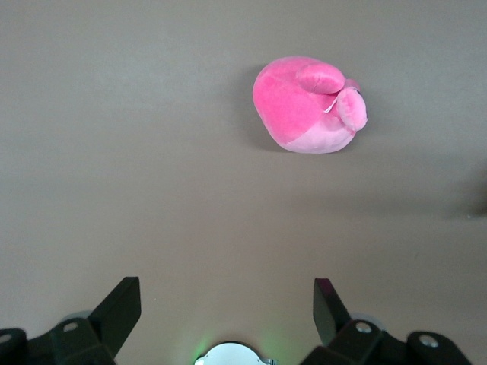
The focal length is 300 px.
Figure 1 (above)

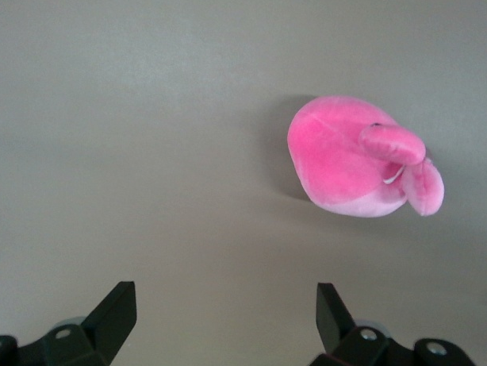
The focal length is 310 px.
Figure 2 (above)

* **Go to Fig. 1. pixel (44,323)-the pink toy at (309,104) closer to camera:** The pink toy at (309,104).
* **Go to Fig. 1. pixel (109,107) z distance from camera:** 578 millimeters.
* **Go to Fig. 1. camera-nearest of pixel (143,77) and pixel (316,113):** Pixel (316,113).
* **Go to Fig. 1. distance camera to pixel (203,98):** 557 millimeters.
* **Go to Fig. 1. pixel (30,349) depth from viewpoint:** 100 millimeters.
